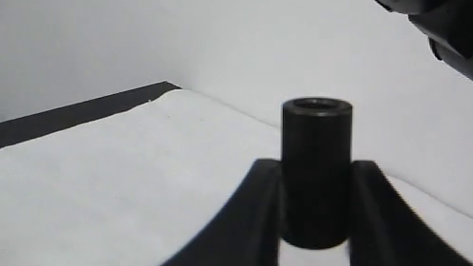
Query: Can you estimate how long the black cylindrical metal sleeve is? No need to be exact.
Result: approximately 0.03 m
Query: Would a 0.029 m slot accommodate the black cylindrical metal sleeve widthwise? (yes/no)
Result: yes
